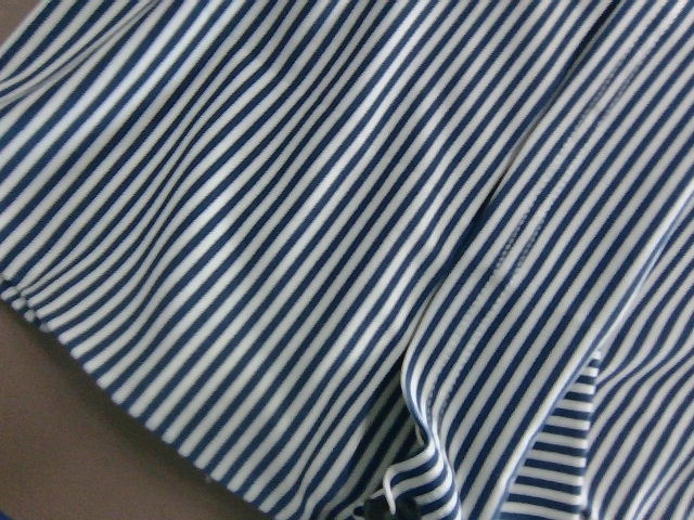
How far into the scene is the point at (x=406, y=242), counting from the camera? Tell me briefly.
Roughly 17.7 cm.
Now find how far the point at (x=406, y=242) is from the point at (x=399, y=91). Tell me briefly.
Approximately 5.7 cm.
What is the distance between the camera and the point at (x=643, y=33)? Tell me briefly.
19.1 cm, roughly.
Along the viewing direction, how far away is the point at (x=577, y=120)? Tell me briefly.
The depth is 18.8 cm.
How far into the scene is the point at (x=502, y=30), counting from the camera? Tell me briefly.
Somewhere near 19.1 cm.
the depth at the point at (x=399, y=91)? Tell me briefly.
I'd estimate 18.6 cm.
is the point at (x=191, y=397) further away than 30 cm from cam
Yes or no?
No
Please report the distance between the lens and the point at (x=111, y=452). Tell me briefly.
The point at (x=111, y=452) sits about 17.0 cm away.
